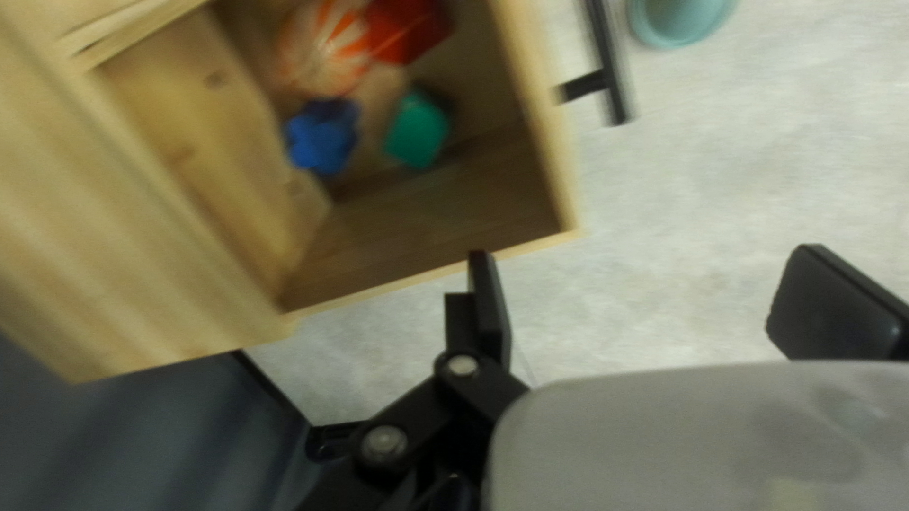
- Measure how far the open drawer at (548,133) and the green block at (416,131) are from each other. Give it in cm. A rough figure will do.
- 14 centimetres.
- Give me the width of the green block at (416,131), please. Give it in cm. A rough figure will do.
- 3 centimetres.
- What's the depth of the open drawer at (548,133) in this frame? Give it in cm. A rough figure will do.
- 20 centimetres.
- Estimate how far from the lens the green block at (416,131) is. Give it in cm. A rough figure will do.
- 33 centimetres.
